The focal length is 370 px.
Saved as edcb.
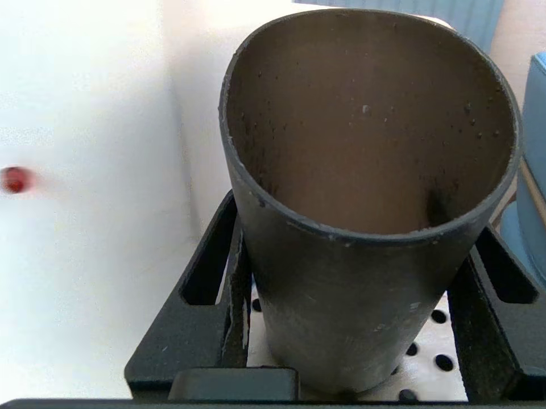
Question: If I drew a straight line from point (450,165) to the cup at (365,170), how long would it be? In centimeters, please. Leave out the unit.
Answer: 4.6

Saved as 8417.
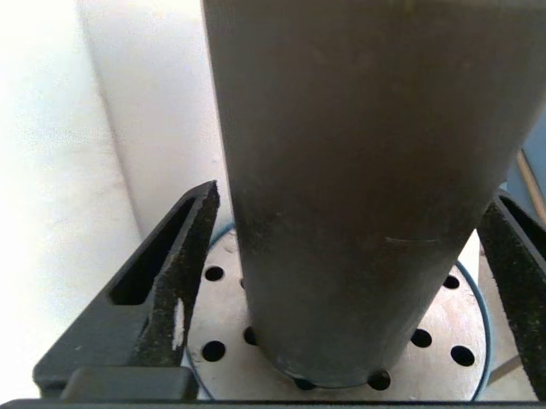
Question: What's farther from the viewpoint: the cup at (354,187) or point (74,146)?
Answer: point (74,146)

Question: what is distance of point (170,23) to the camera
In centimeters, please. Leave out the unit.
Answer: 11.9

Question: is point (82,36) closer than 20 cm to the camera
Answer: yes

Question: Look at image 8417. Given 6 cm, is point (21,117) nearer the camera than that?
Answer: no

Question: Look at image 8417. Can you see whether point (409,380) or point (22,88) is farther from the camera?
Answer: point (409,380)

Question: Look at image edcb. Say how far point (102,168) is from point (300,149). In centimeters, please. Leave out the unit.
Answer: 8.0

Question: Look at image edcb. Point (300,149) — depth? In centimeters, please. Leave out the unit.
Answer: 16.6

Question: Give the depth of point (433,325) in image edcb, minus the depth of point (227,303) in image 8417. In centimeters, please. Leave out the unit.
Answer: 5.0

